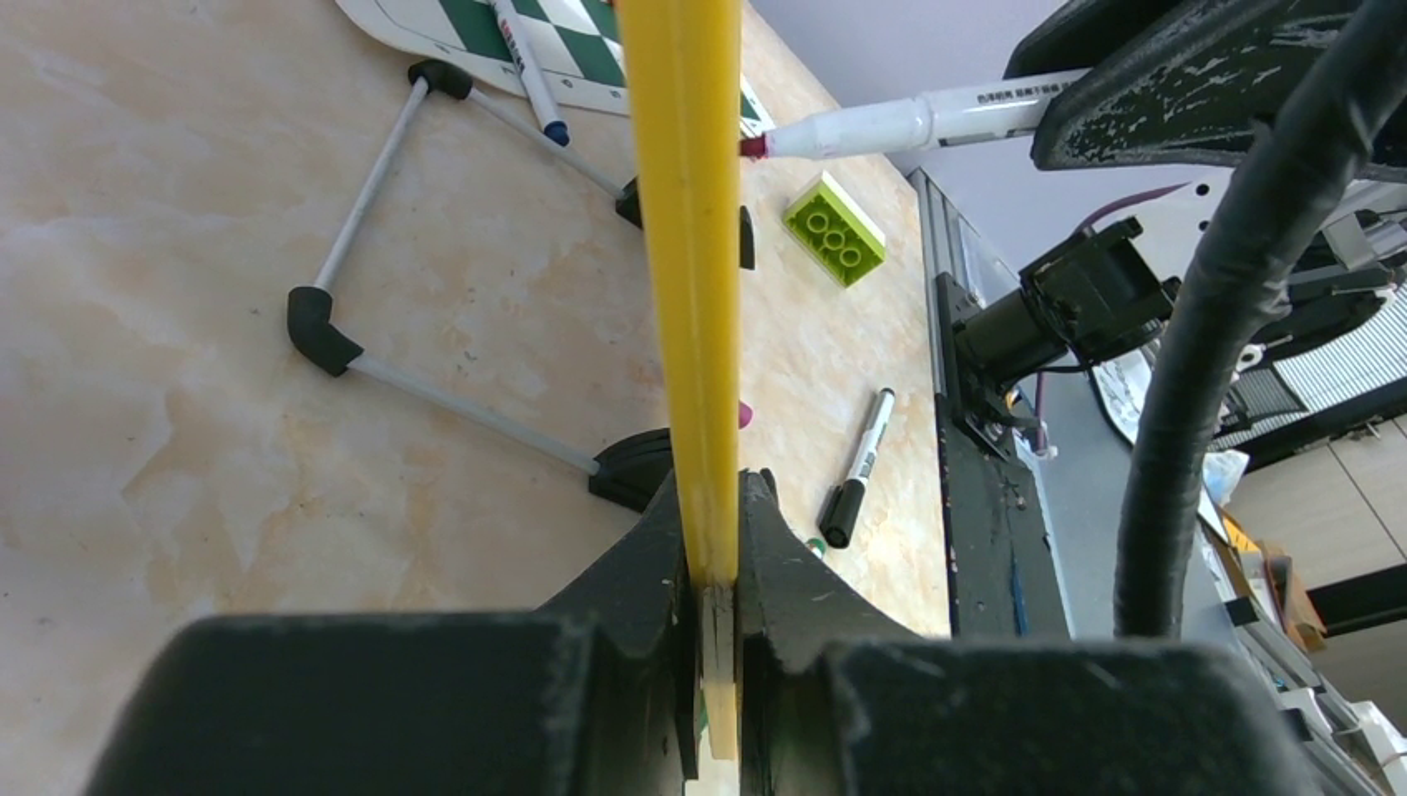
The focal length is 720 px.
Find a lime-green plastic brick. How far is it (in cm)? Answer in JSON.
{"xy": [833, 228], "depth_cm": 46.6}
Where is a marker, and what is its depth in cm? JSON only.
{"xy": [949, 116], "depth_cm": 12.6}
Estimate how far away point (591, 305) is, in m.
0.285
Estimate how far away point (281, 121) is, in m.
0.224
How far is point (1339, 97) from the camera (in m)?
0.059
